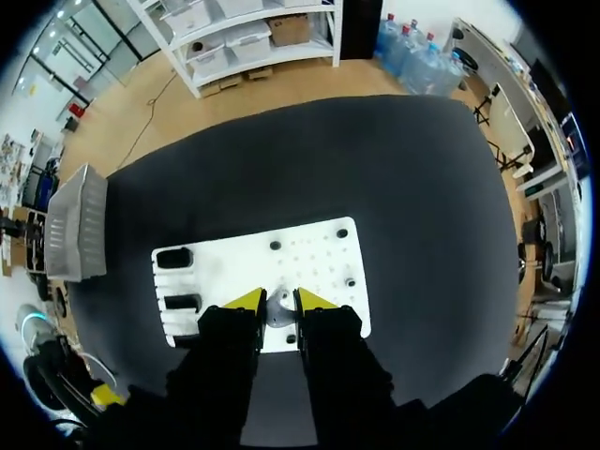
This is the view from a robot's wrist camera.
What's the range from the camera to the spot at (230,93) (metres)?
Around 1.24 meters
distance camera the spot at (266,202)
Measure in metres.
Around 0.25 meters
depth of the spot at (186,67)
Measure in metres.
Around 0.99 meters
